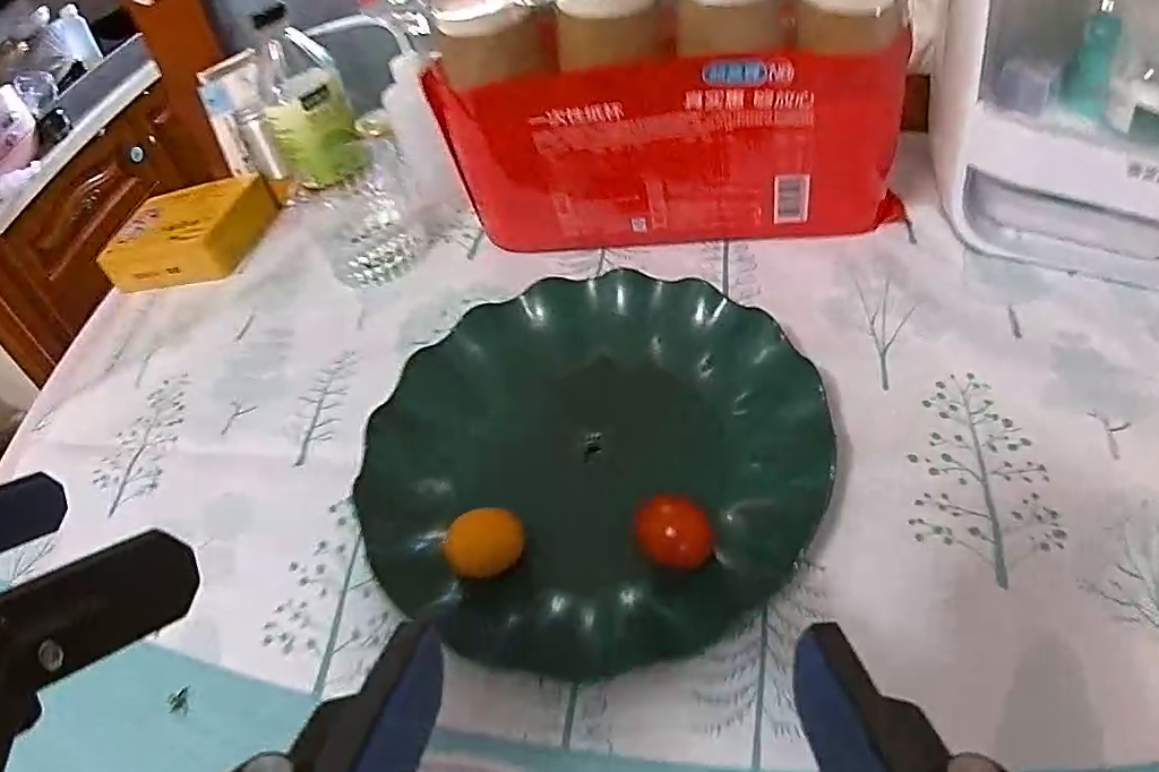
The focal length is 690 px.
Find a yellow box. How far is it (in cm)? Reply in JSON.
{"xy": [196, 233], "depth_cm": 50.7}
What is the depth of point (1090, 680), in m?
0.25
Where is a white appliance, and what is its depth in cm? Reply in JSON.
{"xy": [1133, 59], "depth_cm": 26.9}
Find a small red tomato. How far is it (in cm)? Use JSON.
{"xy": [674, 534], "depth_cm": 29.4}
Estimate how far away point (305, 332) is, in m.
0.46
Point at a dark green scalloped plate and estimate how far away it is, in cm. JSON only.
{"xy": [573, 402], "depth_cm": 37.5}
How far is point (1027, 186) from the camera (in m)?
0.34
